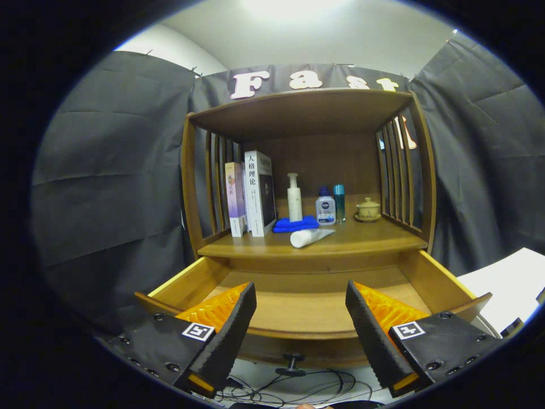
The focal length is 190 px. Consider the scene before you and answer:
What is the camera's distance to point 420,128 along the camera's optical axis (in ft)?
0.86

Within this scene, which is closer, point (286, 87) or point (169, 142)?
point (169, 142)

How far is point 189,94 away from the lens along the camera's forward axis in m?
0.96

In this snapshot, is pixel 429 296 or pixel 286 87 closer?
pixel 429 296

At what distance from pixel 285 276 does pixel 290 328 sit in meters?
0.20

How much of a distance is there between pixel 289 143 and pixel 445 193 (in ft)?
2.94

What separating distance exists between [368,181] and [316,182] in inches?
7.48

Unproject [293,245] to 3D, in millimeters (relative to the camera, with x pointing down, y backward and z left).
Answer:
(96, -375, -43)

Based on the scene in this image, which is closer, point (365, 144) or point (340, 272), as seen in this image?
point (340, 272)

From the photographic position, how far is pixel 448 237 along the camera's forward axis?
67.0cm

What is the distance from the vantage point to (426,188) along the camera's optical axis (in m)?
0.28

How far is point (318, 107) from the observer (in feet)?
1.31

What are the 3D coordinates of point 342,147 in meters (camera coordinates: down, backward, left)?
(-0.244, -0.617, -0.248)

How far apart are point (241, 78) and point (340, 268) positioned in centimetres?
138.7

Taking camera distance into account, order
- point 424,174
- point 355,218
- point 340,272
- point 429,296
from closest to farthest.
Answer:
point 429,296 → point 424,174 → point 340,272 → point 355,218

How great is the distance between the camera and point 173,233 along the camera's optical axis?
833 mm

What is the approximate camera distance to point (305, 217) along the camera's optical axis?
0.61 m

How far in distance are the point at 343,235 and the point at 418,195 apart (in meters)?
0.78

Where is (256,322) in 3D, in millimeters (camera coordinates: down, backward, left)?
(250, -281, 40)

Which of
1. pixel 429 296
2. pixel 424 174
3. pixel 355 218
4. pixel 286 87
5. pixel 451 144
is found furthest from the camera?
pixel 286 87

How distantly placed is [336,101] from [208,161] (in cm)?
37.7

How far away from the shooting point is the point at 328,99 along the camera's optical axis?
35.1 cm

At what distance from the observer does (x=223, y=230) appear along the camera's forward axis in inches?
20.81
